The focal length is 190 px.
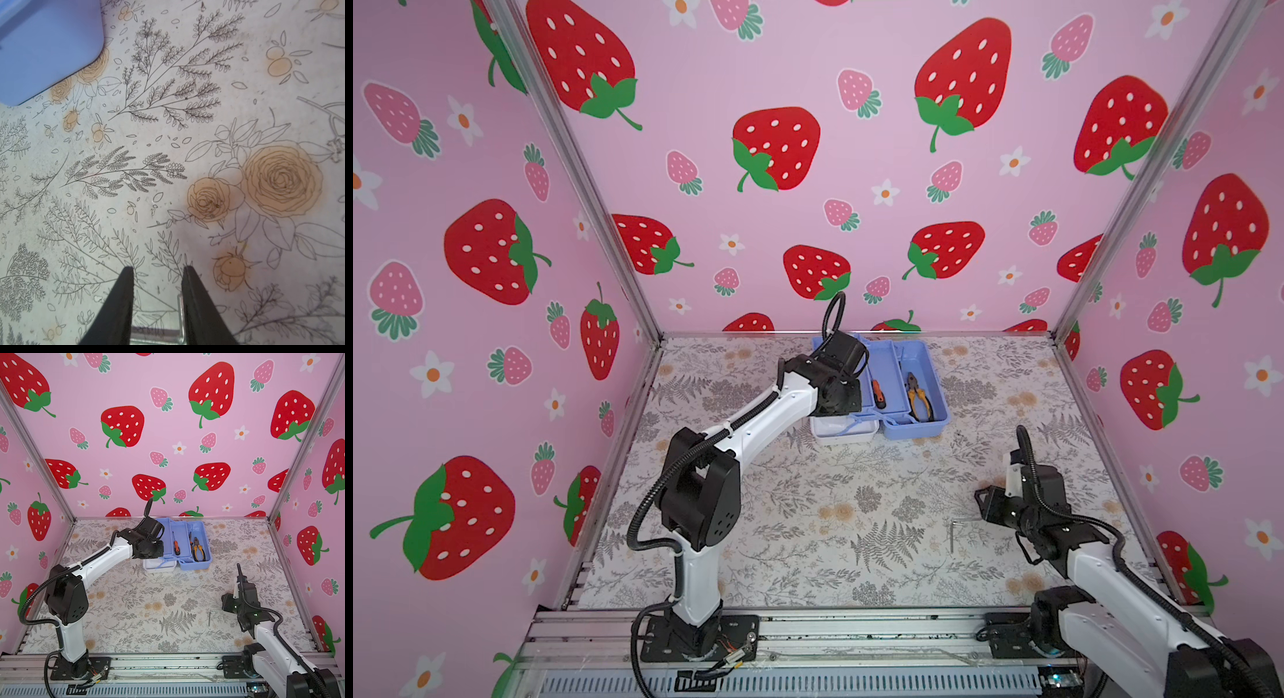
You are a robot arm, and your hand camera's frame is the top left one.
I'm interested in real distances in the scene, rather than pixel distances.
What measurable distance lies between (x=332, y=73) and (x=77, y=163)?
0.187 m

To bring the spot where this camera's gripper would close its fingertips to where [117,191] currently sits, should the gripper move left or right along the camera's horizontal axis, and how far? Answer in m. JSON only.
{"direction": "left", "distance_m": 0.035}

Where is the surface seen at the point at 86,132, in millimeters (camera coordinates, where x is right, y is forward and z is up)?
(-77, 167, 34)

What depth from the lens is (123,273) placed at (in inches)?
3.39

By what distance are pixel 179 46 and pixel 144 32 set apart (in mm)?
39

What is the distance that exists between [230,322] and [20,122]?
25.5cm

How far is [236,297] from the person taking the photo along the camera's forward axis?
4.44 inches

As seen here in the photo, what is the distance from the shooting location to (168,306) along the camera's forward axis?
12.3 cm

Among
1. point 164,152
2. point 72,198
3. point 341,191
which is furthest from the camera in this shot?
point 72,198

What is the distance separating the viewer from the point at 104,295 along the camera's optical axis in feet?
0.453

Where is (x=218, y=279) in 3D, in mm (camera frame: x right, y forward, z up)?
(26, 117, -59)

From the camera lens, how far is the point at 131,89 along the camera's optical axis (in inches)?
6.23

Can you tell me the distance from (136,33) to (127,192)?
13.1 cm

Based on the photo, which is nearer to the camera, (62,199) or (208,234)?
(208,234)

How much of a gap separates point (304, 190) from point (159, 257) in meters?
0.093

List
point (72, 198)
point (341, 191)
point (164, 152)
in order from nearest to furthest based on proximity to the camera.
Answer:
point (341, 191) → point (164, 152) → point (72, 198)

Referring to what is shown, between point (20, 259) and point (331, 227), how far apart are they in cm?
23.6

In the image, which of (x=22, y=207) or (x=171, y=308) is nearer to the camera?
(x=171, y=308)

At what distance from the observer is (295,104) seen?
118 millimetres

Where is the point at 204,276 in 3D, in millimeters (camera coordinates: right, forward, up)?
(19, 119, -58)

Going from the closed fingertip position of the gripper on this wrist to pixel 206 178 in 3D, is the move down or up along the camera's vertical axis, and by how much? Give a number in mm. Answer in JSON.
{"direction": "up", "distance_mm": 44}

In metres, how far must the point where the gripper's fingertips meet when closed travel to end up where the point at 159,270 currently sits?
0.035

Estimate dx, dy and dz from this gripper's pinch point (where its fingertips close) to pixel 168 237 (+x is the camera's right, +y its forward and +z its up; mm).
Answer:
(5, 35, 8)

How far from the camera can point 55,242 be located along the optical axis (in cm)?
16.0

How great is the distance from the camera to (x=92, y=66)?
17.7cm

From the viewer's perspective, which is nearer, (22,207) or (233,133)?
(233,133)

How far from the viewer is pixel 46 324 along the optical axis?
150mm
